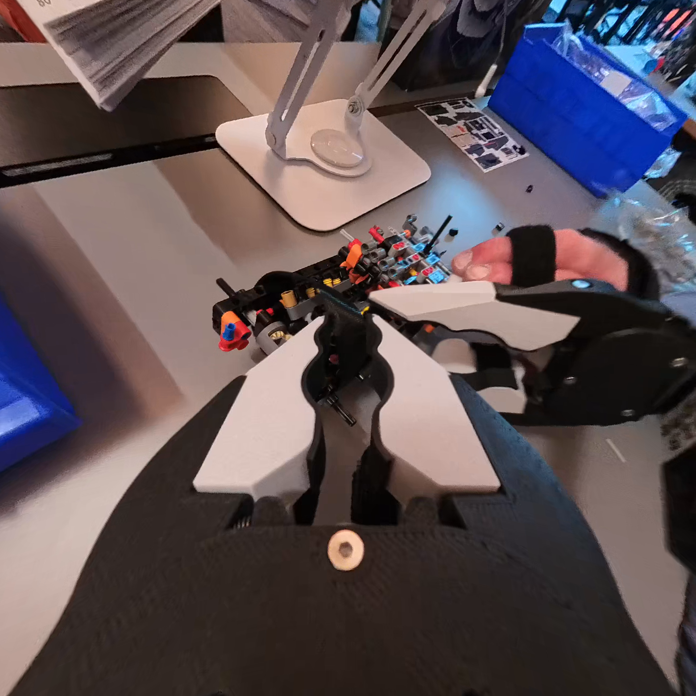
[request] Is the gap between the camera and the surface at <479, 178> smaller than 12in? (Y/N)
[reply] N
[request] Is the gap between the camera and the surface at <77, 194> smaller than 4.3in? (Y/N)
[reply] N
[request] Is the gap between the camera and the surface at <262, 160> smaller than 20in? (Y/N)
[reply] Y
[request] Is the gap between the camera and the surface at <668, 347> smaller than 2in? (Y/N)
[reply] N
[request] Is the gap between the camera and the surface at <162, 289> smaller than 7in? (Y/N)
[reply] N
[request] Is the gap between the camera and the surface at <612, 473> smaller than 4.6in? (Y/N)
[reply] N
